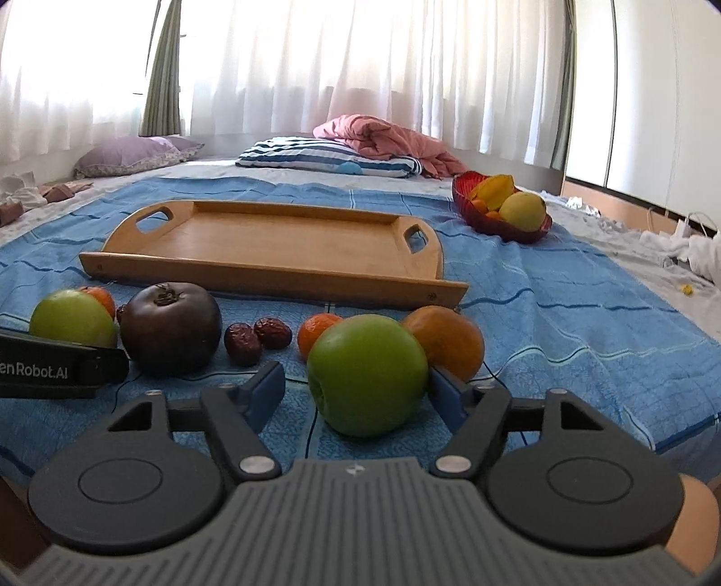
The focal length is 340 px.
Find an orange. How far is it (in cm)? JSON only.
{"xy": [446, 341], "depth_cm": 17.0}
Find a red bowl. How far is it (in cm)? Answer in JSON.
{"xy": [500, 225], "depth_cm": 54.4}
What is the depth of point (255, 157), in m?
1.190
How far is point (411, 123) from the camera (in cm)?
163.2
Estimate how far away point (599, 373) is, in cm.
18.4
